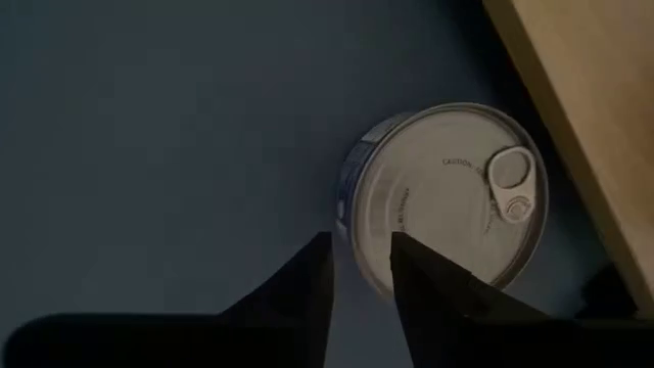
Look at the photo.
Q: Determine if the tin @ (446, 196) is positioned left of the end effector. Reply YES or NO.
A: NO
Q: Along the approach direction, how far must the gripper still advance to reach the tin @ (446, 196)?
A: 2.4 centimeters
